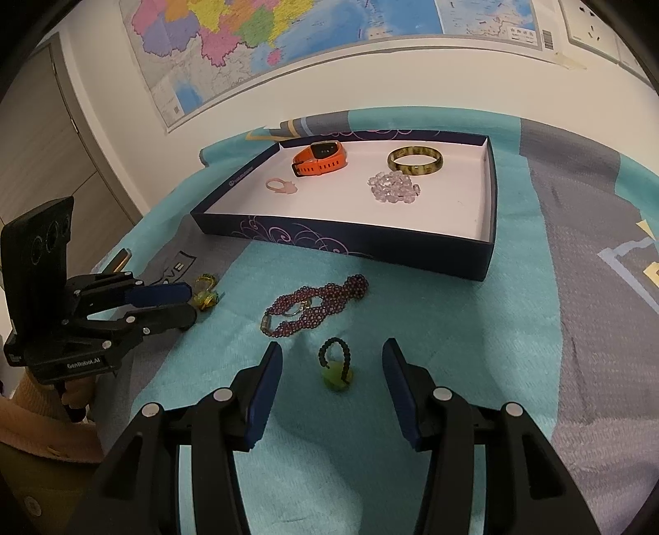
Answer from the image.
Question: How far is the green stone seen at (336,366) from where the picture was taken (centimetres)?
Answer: 12.3 cm

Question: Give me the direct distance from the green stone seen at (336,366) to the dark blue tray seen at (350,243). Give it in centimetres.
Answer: 8.3 cm

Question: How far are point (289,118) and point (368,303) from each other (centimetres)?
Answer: 41.1 cm

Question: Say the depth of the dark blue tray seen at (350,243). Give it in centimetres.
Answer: 16.8 cm

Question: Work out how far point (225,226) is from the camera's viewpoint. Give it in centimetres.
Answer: 23.5 cm

